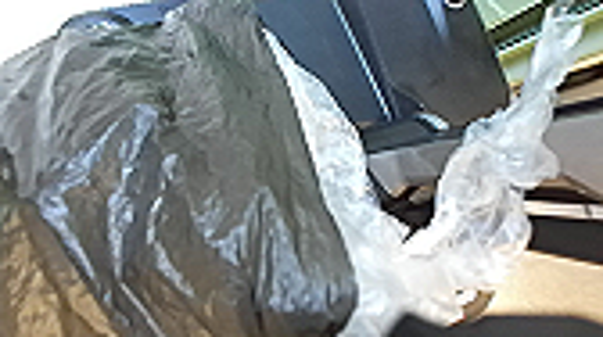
Work out how far the surface at (385, 98) is from the camera's viewpoint. (Unit: metres) Roughly is fine. Just the number. -> 0.49
Work out how far the surface at (335, 37) is from the camera's viewpoint. (Unit: metres) Roughly is fine. Just the number. -> 0.51
Work out how far the surface at (428, 77) is from the camera's viewpoint. (Unit: metres) Roughly is fine. Just the number. -> 0.50
